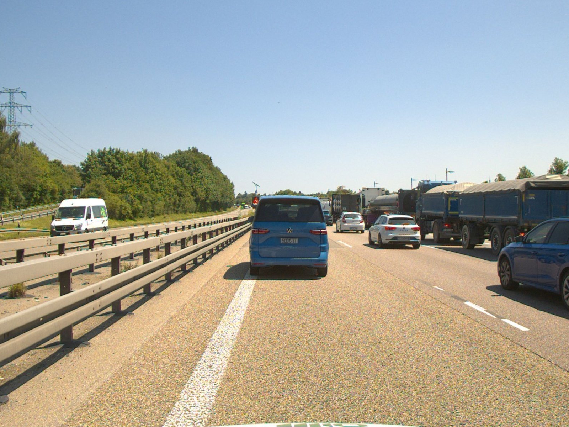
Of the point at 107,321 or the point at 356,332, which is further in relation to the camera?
the point at 107,321

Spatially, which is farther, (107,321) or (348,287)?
(348,287)

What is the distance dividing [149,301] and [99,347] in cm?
331

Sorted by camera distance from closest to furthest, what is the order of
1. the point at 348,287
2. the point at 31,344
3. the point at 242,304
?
the point at 31,344 < the point at 242,304 < the point at 348,287

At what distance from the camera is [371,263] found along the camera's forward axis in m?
17.4

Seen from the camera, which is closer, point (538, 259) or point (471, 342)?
point (471, 342)

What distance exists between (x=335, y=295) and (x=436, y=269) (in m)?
5.84

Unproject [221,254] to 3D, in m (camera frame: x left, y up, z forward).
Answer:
(2.27, -1.39, 20.68)

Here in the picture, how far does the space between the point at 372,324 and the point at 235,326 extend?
1.87 meters

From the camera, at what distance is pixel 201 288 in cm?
1140

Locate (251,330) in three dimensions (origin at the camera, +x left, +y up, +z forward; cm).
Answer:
(43, -145, 747)

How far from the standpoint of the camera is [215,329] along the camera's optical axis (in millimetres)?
7544

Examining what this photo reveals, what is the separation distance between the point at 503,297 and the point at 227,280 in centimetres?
575

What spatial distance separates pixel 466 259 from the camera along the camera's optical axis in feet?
62.2

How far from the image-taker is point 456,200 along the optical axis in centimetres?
2804

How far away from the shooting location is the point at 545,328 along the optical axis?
768cm

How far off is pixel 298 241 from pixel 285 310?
404 centimetres

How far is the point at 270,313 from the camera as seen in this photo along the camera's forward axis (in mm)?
8824

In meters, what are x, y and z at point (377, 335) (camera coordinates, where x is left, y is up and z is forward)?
(-1.17, -1.45, 7.18)

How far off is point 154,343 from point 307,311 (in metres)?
2.96

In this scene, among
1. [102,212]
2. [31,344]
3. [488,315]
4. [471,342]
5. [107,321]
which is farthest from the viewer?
[102,212]

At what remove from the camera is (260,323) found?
7932mm

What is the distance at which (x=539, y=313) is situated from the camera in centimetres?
881
